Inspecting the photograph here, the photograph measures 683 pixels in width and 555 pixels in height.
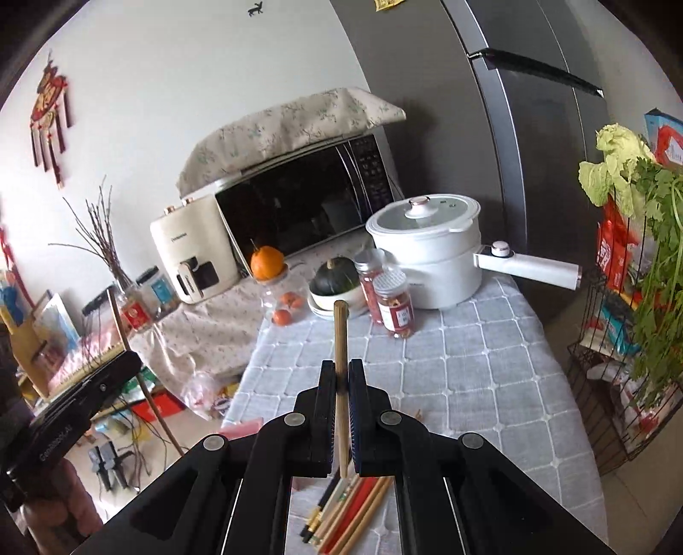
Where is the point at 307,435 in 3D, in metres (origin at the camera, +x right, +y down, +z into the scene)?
(-0.011, 0.039, 0.069)

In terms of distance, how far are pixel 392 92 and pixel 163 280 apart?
95.7 centimetres

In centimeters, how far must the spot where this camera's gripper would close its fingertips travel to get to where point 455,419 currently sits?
26.9

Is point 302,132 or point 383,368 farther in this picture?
point 302,132

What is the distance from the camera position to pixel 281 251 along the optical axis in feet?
2.218

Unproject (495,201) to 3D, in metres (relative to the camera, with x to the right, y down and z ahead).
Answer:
(0.369, -0.242, 0.531)

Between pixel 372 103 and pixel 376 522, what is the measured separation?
0.801m

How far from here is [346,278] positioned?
55.7 cm

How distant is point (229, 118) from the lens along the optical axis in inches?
27.67

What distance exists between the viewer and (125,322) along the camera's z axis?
73.9 cm

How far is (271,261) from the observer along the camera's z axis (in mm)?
558

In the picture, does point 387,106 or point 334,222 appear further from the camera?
point 334,222

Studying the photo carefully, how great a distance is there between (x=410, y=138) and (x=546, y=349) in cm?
73.8

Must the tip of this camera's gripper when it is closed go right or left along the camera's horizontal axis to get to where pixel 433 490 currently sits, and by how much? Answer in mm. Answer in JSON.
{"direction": "right", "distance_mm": 18}

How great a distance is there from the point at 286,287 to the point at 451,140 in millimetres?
578

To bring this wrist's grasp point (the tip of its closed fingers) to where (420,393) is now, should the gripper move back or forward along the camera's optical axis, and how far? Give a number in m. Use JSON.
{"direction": "forward", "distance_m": 0.240}

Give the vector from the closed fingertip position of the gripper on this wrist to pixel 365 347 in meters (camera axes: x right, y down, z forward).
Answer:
(0.040, 0.051, 0.361)

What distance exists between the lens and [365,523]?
226 mm

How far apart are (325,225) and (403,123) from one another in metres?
0.457

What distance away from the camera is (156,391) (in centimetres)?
78.0

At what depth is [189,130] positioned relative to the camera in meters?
0.676

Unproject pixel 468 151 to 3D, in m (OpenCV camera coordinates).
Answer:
(0.312, -0.371, 0.525)

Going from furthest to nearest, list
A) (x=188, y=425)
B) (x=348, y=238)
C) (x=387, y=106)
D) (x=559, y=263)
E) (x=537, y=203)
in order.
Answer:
(x=188, y=425), (x=348, y=238), (x=387, y=106), (x=537, y=203), (x=559, y=263)

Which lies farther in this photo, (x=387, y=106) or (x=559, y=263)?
(x=387, y=106)

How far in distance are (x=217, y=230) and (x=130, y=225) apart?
1.557 ft

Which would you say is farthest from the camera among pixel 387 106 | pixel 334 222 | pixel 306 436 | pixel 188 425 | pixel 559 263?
pixel 188 425

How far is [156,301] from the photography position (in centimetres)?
68.5
